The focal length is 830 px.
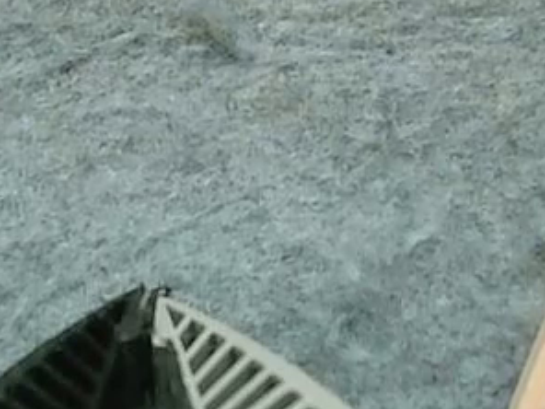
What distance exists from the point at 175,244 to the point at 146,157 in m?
0.02

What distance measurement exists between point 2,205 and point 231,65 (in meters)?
0.06

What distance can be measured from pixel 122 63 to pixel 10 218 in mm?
43

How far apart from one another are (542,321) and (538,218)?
20 millimetres

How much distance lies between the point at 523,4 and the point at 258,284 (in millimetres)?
82

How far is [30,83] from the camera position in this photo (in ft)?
0.61

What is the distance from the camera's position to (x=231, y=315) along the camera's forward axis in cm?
16.8

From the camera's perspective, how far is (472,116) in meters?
0.18

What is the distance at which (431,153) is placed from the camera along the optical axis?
0.17 m

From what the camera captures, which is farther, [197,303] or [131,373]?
[197,303]

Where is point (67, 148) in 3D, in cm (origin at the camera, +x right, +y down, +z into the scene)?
(-4.5, -1.2, 18.0)

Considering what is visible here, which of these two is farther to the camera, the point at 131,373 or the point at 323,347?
the point at 323,347

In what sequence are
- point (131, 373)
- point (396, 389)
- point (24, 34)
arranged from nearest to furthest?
point (131, 373)
point (396, 389)
point (24, 34)

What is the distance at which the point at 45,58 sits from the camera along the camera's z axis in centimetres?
18.7

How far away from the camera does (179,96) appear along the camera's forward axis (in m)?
0.18

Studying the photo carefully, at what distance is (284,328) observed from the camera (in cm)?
16.7

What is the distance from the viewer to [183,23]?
0.19 metres

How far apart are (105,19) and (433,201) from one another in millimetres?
84

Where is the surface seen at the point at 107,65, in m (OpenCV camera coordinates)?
(-0.037, -0.031, 0.185)

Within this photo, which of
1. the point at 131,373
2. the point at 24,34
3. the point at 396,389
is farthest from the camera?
the point at 24,34

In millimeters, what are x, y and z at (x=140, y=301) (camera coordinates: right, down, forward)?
(-21, 15, 131)

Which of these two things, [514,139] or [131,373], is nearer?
[131,373]

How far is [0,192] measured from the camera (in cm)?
17.8
